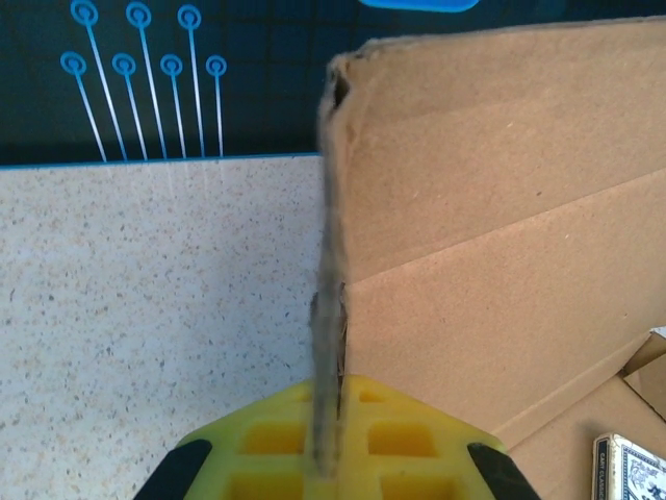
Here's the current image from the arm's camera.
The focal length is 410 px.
In camera coordinates, the table near (157, 293) has a depth of 301 mm.
In camera coordinates, the card near (630, 463) has a depth of 255 mm.
In camera coordinates, pixel (32, 206) has a depth of 331 mm.
In camera coordinates, pixel (210, 292) has a depth of 309 mm.
In camera coordinates, pixel (44, 364) has a depth of 256 mm.
In camera coordinates, pixel (23, 230) has a depth of 315 mm.
Pixel (312, 164) sits 421 mm from the camera.
